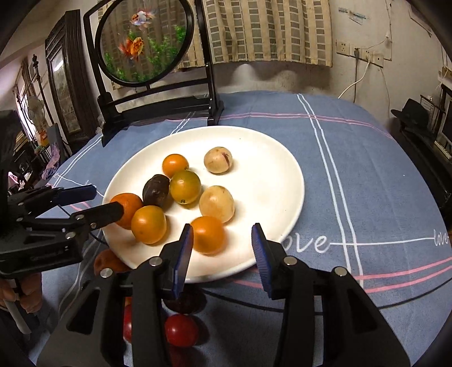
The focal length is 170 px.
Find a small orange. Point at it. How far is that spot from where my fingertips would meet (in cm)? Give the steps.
Where the fingertips would meet: pixel (225, 232), depth ~ 12.9 cm
Small orange: pixel (207, 234), depth ~ 13.8 cm
Ahead = object depth - fingertip depth = 13.8 - 12.9 = 0.9 cm
Right of the fingertips ~ -1.4 cm
Down from the fingertips ~ 0.4 cm
Total distance = sqrt(ahead**2 + right**2 + down**2) = sqrt(0.9**2 + (-1.4)**2 + 0.4**2) = 1.7 cm
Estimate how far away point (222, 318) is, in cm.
11.2
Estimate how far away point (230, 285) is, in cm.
13.3
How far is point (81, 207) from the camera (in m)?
0.22
